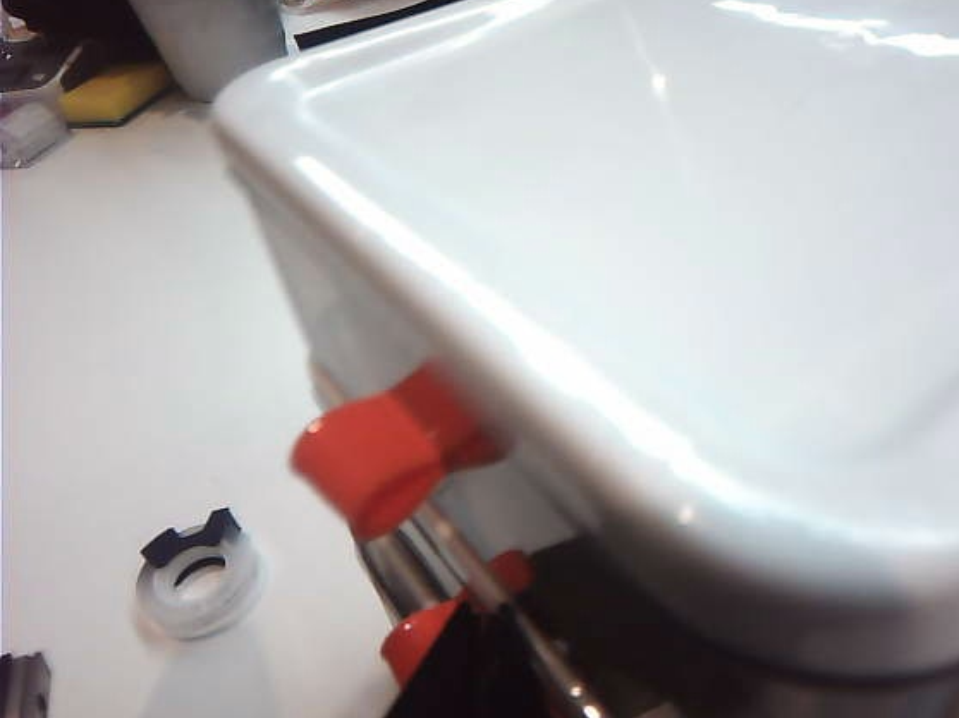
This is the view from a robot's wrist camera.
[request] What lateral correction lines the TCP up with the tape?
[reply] 15.6cm left.
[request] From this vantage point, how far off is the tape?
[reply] 35.2cm.
